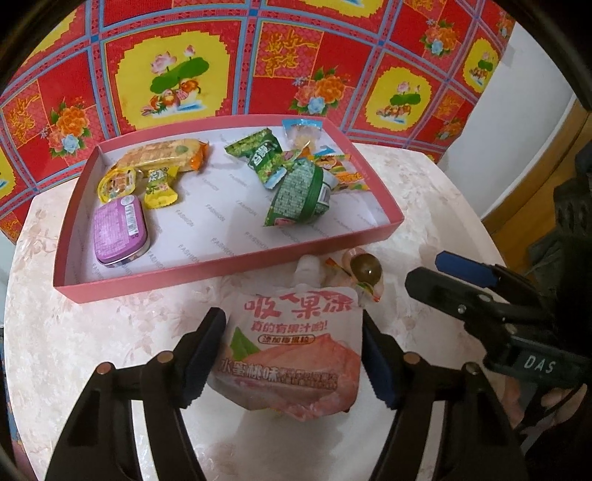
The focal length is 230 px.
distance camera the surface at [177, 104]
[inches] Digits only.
7.0

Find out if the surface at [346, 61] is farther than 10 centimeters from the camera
Yes

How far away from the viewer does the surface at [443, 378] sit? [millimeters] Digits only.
61

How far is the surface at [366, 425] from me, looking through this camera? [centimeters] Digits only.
11.5

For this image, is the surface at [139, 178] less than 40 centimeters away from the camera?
Yes

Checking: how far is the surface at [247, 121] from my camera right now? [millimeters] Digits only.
225

